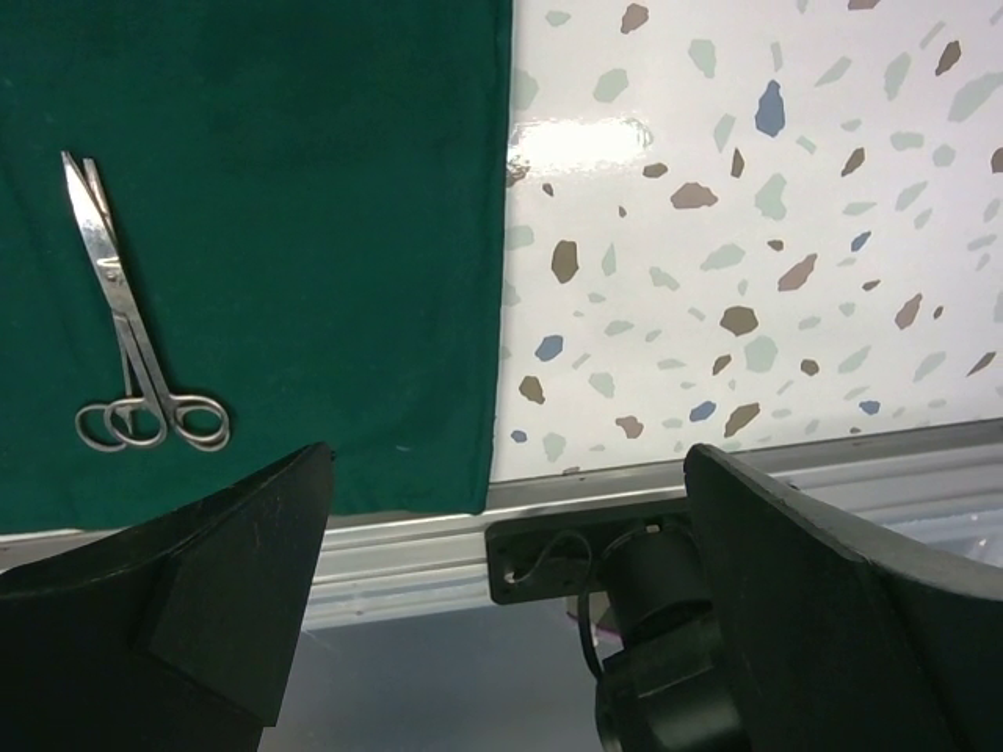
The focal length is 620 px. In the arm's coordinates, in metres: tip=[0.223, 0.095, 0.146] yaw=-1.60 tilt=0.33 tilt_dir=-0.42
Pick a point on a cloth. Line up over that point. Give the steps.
Cloth: at (298, 155)
Where the gripper would land: (469, 255)
Offset right in the image: about -0.063 m
Offset up in the image: about 0.043 m
Image right, in the arm's axes = (cos(yaw), sin(yaw)) = (cos(-1.60), sin(-1.60)) = (-0.029, -1.000)
Image up, in the arm's axes = (-sin(yaw), cos(yaw)) = (1.000, -0.029)
Move = offset right * image right + offset up * image up = -0.063 * (-0.029, -1.000) + 0.043 * (1.000, -0.029) = (0.045, 0.062) m
New position = tip + move = (0.223, 0.095) + (0.045, 0.062) = (0.268, 0.157) m
Length of the move = sqrt(0.045^2 + 0.062^2) = 0.077 m
Lined up to begin with (within 0.02 m)? 0.077 >= 0.02, so no
